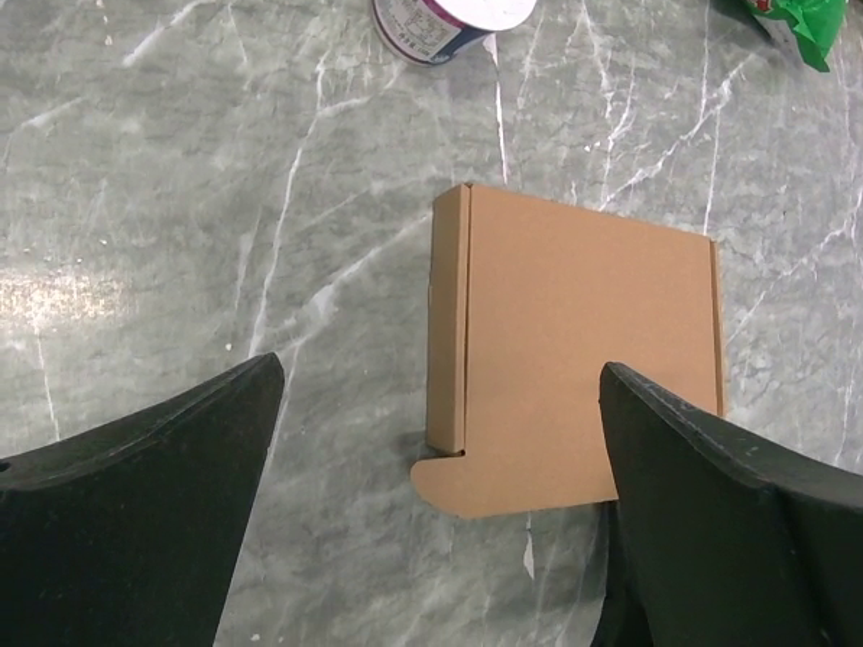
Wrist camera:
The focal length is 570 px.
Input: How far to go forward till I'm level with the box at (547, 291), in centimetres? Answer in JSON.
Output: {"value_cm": 11.5}
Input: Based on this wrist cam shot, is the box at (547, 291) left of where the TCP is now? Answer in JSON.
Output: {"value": false}
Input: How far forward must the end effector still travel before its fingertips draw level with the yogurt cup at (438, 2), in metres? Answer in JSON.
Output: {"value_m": 0.175}
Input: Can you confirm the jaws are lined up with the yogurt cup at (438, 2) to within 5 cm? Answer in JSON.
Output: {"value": true}
